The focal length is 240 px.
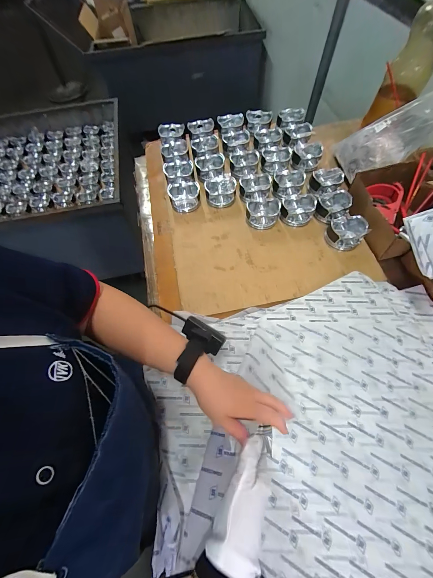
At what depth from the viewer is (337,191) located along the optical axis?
0.61m

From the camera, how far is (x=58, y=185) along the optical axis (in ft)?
3.45

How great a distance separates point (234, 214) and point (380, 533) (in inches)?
25.66

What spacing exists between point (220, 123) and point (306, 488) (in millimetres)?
931

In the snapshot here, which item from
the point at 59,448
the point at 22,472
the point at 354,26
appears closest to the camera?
the point at 22,472

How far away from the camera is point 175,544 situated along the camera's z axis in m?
0.32

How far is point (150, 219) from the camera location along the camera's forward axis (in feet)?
2.11

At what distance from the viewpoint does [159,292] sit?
54.9 cm

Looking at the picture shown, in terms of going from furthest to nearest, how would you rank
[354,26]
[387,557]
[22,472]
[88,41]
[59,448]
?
1. [88,41]
2. [354,26]
3. [387,557]
4. [59,448]
5. [22,472]

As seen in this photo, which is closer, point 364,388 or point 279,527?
point 279,527

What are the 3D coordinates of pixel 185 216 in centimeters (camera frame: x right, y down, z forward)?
(-8.2, -19.3, 63.8)

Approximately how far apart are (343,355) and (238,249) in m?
0.32

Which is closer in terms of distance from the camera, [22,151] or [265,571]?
[265,571]

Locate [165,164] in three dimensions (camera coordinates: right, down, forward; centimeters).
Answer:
(-14.3, -35.3, 67.7)

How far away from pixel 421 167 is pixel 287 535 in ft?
2.55

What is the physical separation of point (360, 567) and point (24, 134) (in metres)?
1.92

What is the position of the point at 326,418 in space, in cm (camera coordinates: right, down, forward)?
(18.7, 22.0, 40.6)

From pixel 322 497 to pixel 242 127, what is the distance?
0.91m

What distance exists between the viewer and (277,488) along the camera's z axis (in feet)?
1.20

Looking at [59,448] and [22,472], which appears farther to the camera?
[59,448]

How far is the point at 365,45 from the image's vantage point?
1003mm

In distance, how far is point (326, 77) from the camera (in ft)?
3.87

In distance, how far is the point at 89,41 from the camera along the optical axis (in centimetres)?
145.6
